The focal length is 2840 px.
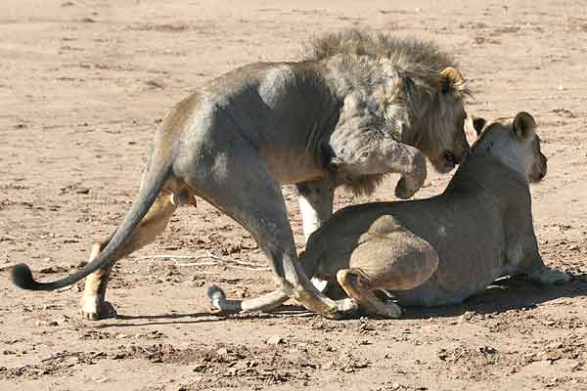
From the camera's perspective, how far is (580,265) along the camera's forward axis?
18.1 meters

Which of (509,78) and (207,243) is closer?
(207,243)

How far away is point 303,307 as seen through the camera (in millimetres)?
16484

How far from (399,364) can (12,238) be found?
22.3ft

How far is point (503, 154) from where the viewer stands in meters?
17.5

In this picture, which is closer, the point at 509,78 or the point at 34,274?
the point at 34,274

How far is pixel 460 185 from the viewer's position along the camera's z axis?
1736cm

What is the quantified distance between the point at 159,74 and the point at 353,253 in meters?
18.7

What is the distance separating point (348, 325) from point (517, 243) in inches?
77.1

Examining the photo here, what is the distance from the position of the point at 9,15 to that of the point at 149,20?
6.86 ft

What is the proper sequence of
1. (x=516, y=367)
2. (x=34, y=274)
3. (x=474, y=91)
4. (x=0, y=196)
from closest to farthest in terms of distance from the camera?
(x=516, y=367) < (x=34, y=274) < (x=0, y=196) < (x=474, y=91)

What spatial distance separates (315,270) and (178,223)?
19.4 feet

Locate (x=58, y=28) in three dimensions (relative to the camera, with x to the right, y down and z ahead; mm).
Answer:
(-3298, -2338, 39750)

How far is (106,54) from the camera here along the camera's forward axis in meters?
36.5

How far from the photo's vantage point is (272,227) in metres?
15.4

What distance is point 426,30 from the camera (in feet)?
132

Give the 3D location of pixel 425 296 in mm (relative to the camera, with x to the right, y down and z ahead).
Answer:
(750, 577, 16172)

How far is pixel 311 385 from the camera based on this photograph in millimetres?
13195

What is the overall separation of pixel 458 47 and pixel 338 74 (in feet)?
69.9

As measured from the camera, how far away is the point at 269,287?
1764cm

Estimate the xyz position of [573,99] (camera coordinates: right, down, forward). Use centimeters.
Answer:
(303, -104, 3062)

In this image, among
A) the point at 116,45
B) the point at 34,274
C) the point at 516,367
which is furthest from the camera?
the point at 116,45

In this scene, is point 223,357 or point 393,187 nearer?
point 223,357
